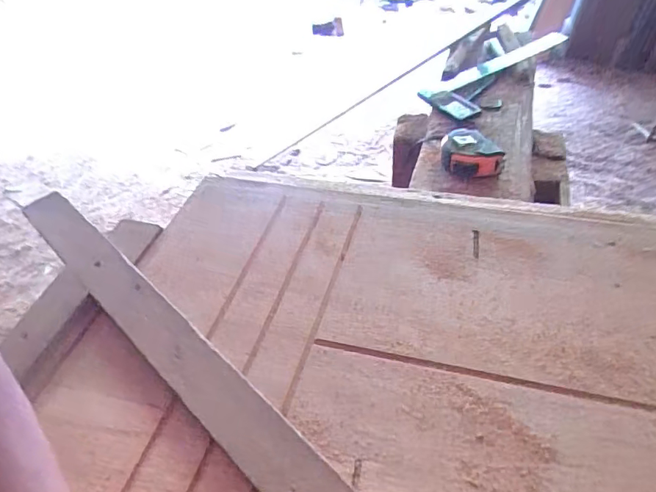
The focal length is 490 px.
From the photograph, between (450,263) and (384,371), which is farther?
(450,263)

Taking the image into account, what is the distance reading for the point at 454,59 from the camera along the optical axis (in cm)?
82.4

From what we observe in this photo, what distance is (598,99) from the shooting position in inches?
65.70

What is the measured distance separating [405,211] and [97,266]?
34.0 cm

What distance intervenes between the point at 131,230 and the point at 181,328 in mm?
180

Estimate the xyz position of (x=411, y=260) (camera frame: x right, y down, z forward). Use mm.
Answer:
(88, 15, 507)

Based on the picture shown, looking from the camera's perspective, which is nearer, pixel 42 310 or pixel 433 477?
pixel 433 477

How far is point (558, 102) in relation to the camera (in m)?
1.726

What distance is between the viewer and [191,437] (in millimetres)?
394

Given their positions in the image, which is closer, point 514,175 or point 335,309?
point 335,309

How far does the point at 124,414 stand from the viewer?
1.375 feet

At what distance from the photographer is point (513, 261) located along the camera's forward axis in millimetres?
490

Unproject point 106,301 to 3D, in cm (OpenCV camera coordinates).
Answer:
(-21.5, 5.4, 48.2)

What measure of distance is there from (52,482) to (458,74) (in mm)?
717

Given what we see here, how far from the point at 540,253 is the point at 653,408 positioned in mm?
171

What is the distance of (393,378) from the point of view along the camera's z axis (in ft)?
1.374

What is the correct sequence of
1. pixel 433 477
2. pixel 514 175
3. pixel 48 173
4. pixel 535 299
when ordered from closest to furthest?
1. pixel 433 477
2. pixel 535 299
3. pixel 514 175
4. pixel 48 173

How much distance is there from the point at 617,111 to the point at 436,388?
163.2cm

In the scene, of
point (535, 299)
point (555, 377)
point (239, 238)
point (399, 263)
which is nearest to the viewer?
point (555, 377)

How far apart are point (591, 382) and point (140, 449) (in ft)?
1.226

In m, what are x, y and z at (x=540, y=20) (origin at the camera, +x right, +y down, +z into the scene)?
(0.711, -0.756, 1.606)

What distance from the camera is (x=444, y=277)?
0.488 m

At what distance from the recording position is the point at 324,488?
1.142ft
